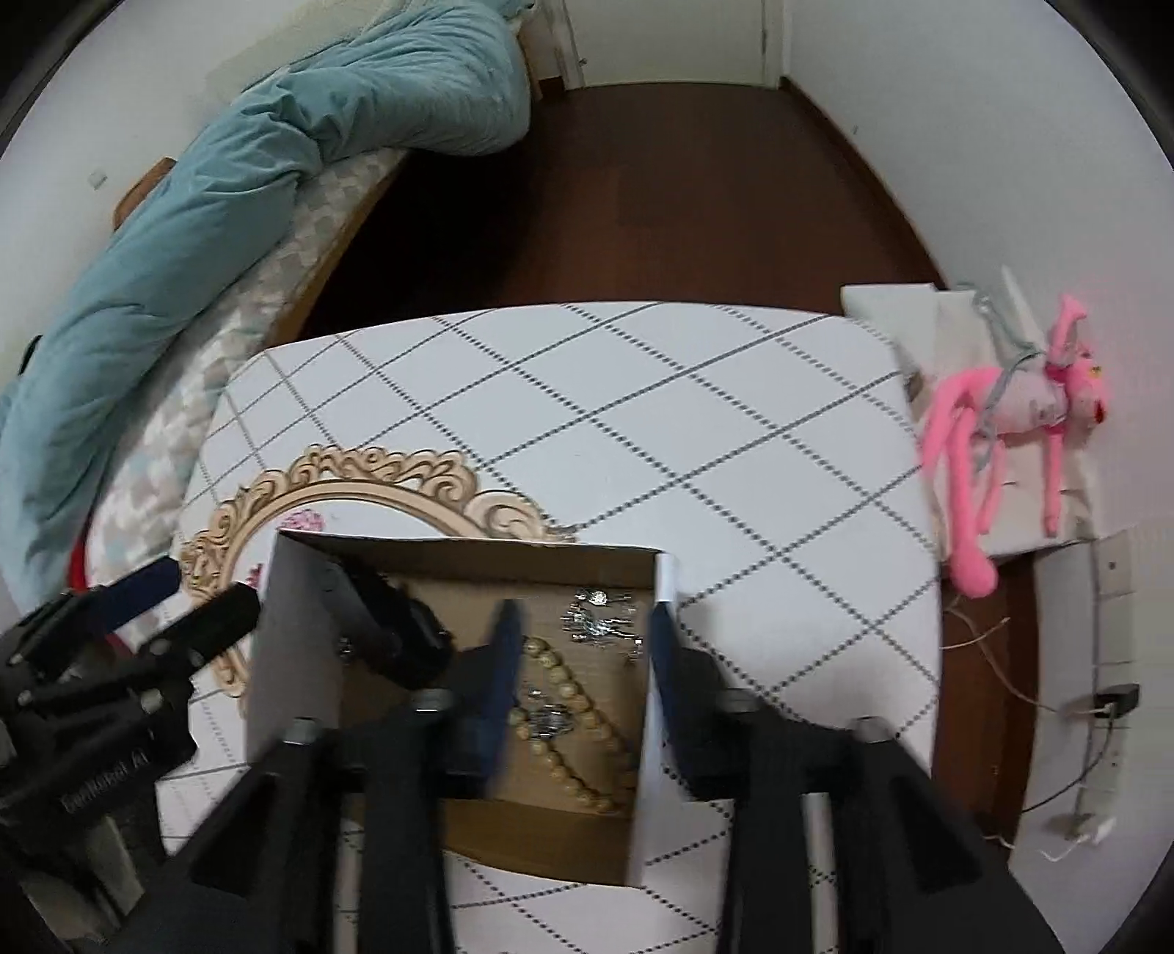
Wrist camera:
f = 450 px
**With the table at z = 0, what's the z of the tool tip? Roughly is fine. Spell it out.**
nine centimetres

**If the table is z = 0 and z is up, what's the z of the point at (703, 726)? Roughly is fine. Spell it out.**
fourteen centimetres

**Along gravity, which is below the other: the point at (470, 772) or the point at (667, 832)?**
the point at (667, 832)

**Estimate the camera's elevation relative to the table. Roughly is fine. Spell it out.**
twenty-two centimetres

